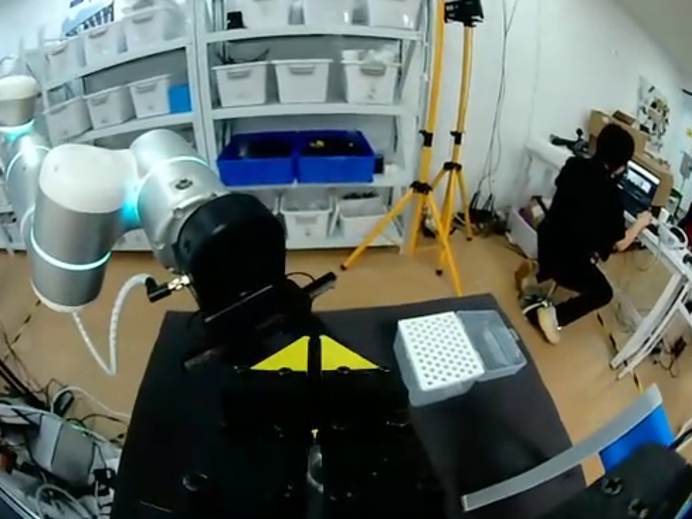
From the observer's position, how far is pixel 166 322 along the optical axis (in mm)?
501

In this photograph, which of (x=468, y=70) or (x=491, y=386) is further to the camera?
(x=468, y=70)

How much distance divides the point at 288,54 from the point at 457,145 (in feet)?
3.838

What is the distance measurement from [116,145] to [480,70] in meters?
2.833

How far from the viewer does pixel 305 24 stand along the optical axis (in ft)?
3.658

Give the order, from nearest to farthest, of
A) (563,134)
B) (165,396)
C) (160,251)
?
(160,251) → (165,396) → (563,134)

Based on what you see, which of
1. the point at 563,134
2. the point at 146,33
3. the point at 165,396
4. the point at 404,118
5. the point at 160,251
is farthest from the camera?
the point at 563,134

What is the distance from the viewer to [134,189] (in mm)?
236

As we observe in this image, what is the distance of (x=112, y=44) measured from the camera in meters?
0.947

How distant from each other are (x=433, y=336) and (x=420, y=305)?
0.481 feet

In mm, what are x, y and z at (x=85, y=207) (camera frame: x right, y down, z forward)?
(-220, -38, 180)

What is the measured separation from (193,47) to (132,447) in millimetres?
1589

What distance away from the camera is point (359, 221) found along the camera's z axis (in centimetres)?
181.5

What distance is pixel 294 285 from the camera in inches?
8.59

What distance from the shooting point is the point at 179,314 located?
52.3cm

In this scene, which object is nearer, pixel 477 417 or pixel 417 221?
pixel 477 417

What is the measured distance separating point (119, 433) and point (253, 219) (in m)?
1.388

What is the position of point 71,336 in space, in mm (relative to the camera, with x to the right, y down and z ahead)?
(-1600, 523, 1175)

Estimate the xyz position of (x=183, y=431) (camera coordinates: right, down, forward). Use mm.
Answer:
(-228, 263, 340)

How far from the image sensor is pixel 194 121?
51.13 inches

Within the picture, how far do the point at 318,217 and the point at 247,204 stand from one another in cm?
158.4

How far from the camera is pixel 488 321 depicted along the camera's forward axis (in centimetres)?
50.7
